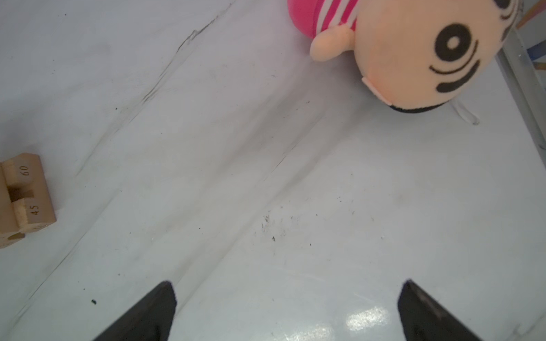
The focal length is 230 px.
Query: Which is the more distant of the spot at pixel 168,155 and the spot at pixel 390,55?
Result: the spot at pixel 168,155
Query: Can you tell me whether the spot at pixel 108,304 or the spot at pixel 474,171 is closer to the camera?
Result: the spot at pixel 474,171
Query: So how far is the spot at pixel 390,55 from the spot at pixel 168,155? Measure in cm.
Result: 22.4cm
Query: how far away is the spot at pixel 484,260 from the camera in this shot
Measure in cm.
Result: 20.1cm
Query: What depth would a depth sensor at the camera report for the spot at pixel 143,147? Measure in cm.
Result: 25.6cm
